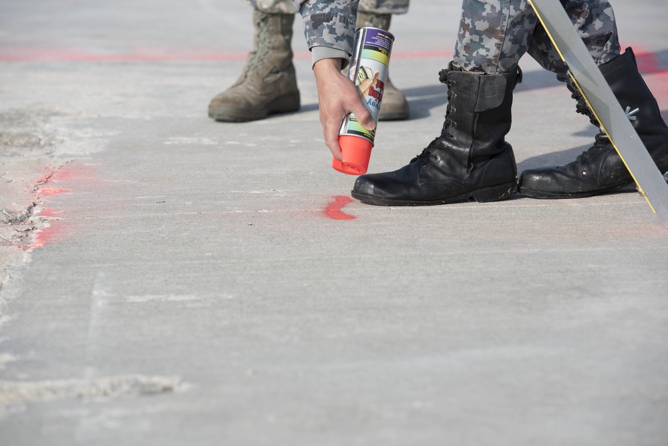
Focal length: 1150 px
The estimated distance from the boot sole located at (464, 197) to the spray paint can located at (371, 96) is 0.28 m.
Of the two, point (85, 276) and the tan desert boot located at (262, 75), the farther is the tan desert boot located at (262, 75).
The black combat boot located at (457, 149) lies at a distance from the tan desert boot located at (262, 75) of about 0.87 m.
Along the camera's viewing axis, the boot sole located at (464, 197) is 2.00 m out.
Judging by eye, point (140, 240) is 1.82 m from the camera.
The distance between the lens and the spray paint can located at (371, 96) is 1.85 m.
Given point (185, 283) and the black combat boot located at (457, 149), the farther one from the lens is the black combat boot located at (457, 149).
As the crow flies, point (140, 240) to point (85, 276) is 0.16 m.
